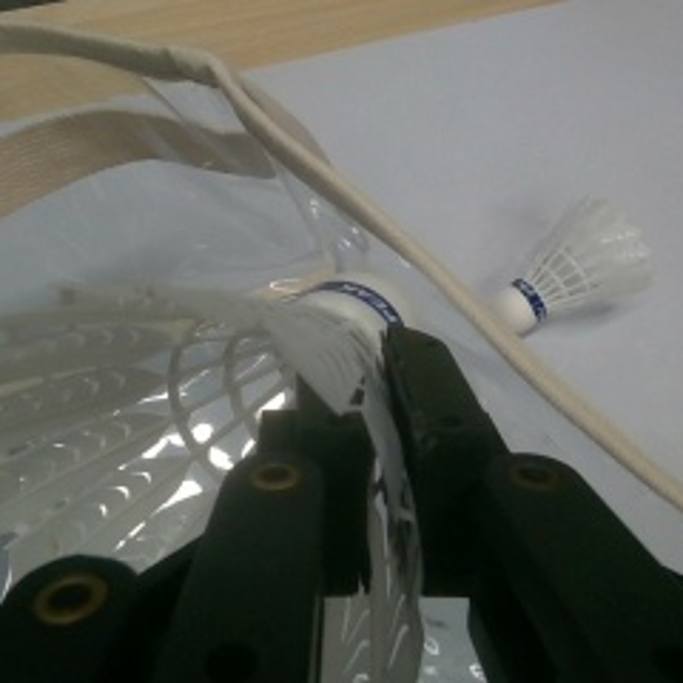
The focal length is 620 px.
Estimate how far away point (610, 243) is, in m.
0.313
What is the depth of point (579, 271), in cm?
32.0
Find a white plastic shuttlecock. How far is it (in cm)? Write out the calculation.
Pixel: (590, 263)
Endpoints: (524, 331), (630, 224)
Size in pixels = √((630 − 524)² + (331 − 224)²) = 151 px
Physical size ≈ 7.4 cm
Distance = focal length × physical size / size in pixels = 620 × 7.4 / 151 = 30.4 cm
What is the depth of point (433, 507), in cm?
7.8
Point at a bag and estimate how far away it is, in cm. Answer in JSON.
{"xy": [143, 189], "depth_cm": 33.3}
